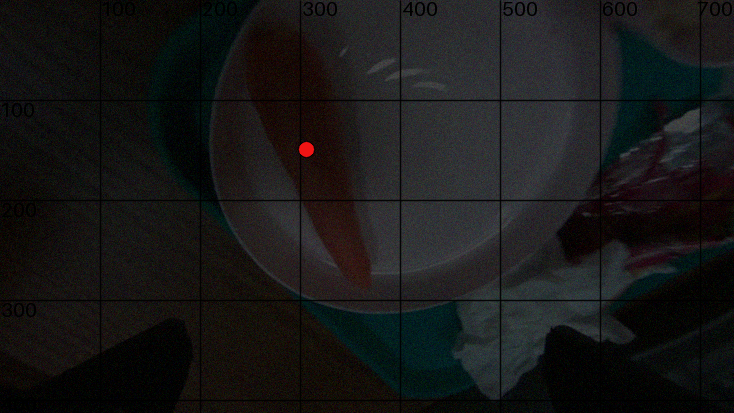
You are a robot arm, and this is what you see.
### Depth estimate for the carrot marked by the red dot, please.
5.7 inches

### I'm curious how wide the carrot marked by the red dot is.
1.1 inches

